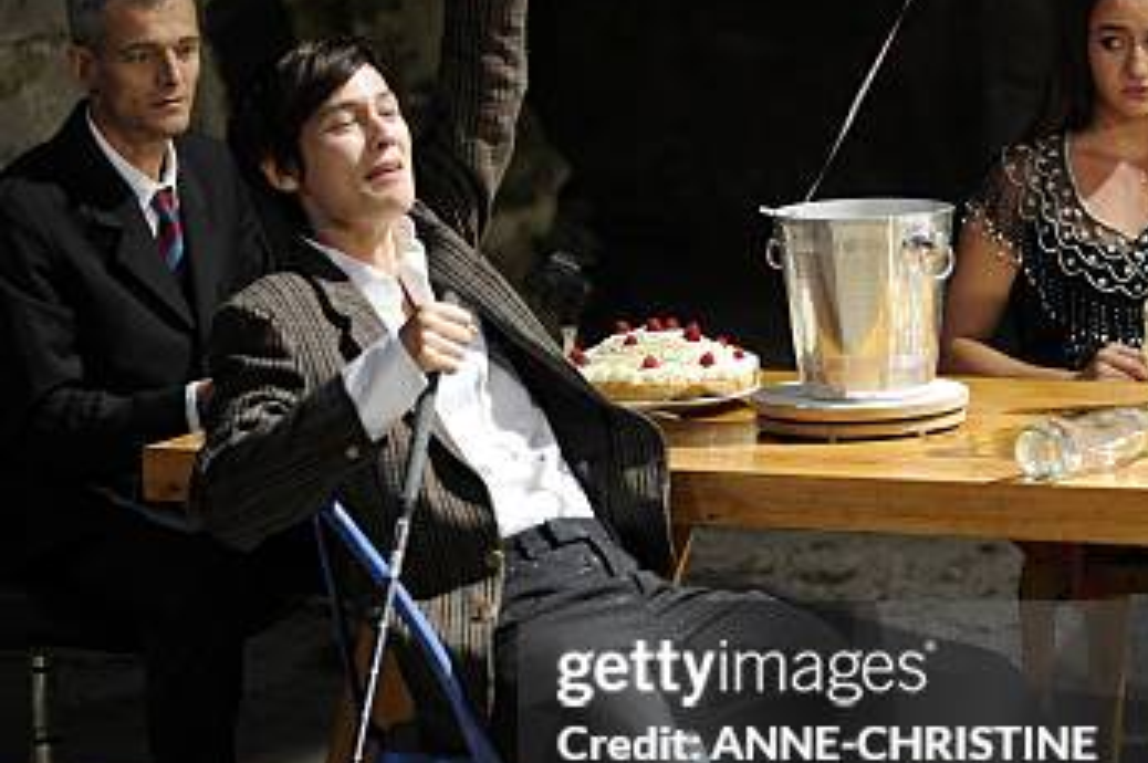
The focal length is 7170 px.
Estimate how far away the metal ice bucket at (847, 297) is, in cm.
814.4
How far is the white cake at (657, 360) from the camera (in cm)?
838.6
